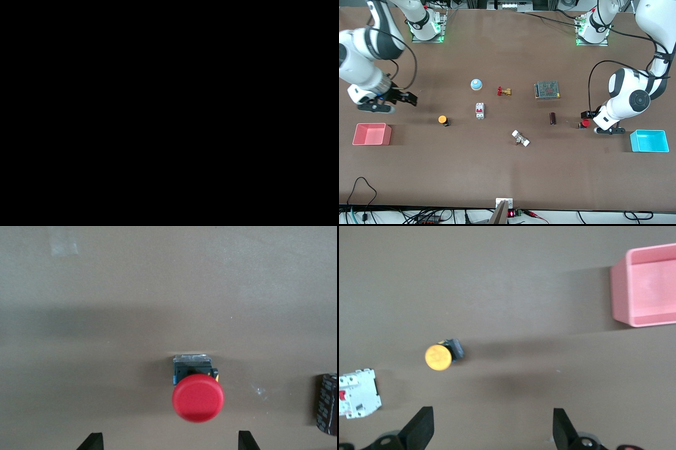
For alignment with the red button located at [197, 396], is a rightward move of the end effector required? yes
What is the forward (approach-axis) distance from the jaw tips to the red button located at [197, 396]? about 0.6 cm
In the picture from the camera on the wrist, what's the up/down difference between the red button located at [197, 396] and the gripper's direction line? up by 2.8 cm
